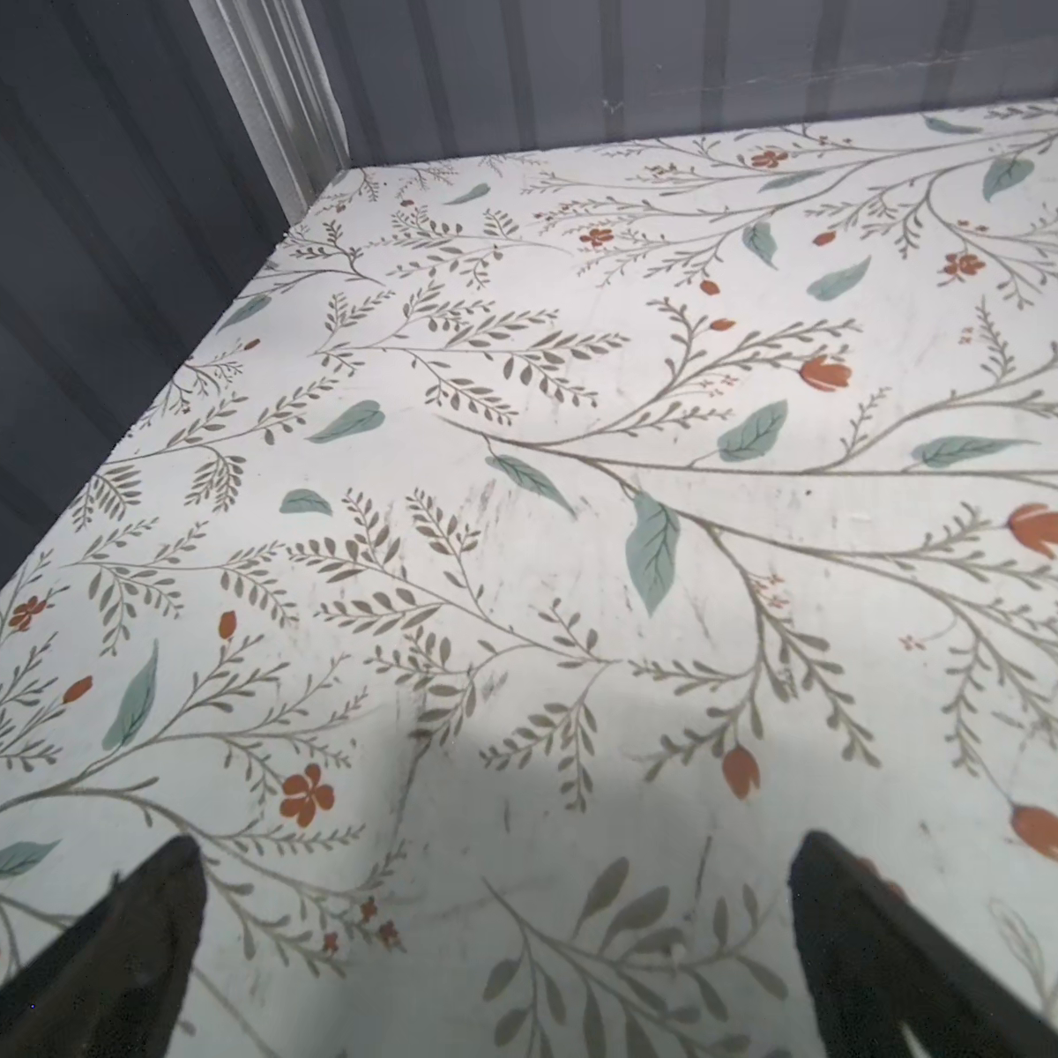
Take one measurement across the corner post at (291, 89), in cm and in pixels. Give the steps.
True size ~ 6.3 cm
Opposite edges: (238, 113), (327, 74)
Size in the image = sqrt((327 - 238)**2 + (113 - 74)**2) = 97 px
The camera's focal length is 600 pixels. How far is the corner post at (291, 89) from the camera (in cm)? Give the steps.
Distance from the camera = focal length * true size / size in the image = 600 * 6.3 / 97 = 39.0 cm
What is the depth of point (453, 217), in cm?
31.9
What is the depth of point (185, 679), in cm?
18.3
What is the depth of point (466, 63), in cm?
36.7
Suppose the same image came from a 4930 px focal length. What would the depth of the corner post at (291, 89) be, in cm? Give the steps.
Distance from the camera = focal length * true size / size in the image = 4930 * 6.3 / 97 = 320.2 cm
